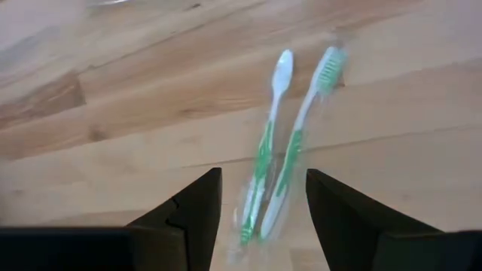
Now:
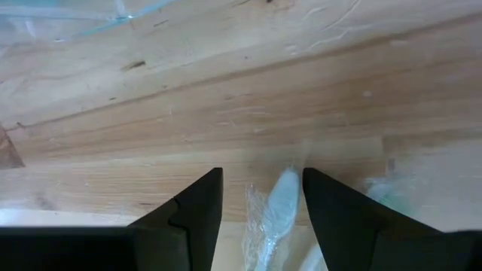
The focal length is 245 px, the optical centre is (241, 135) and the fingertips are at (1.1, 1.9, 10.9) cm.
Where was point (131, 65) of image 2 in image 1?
[190, 7]
